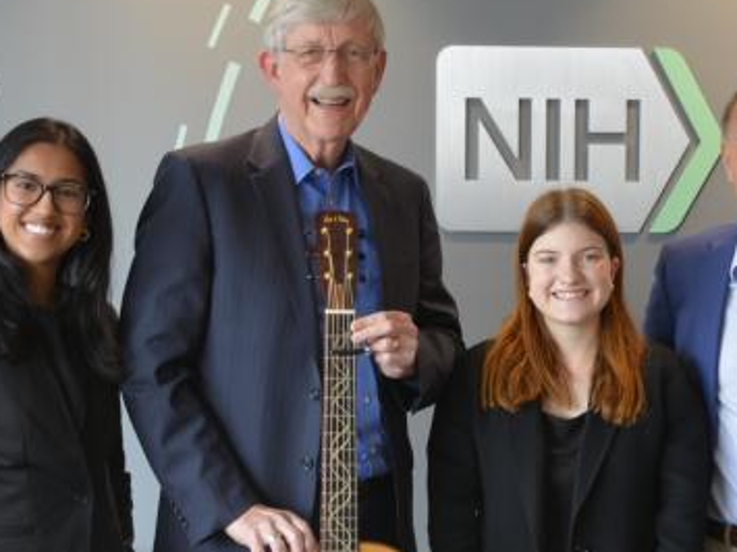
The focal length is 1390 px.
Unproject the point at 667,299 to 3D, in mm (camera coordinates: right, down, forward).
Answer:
(640, 49, 2946)

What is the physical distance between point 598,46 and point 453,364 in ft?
5.14

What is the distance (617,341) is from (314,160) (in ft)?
2.20

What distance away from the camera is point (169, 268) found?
8.56ft

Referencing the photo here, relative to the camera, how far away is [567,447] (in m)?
2.59

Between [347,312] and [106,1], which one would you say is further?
[106,1]

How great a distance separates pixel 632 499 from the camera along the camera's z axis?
8.41ft

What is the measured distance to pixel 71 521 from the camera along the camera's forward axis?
261 cm

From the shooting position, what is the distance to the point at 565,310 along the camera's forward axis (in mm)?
2567

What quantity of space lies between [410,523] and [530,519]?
0.91 feet

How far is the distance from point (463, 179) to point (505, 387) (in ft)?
4.63

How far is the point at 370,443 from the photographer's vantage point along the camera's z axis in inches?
102

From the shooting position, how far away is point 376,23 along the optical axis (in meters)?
2.64

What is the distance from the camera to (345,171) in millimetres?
2715

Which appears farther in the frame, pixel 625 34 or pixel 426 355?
pixel 625 34

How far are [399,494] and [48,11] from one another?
2044 millimetres

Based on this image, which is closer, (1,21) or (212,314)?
(212,314)

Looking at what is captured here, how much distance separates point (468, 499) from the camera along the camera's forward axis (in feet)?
8.66

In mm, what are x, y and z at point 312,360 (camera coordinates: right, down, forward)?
(-100, 153, 2560)

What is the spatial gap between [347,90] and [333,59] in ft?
0.20

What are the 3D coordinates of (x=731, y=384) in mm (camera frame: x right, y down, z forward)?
(731, 218, 2746)
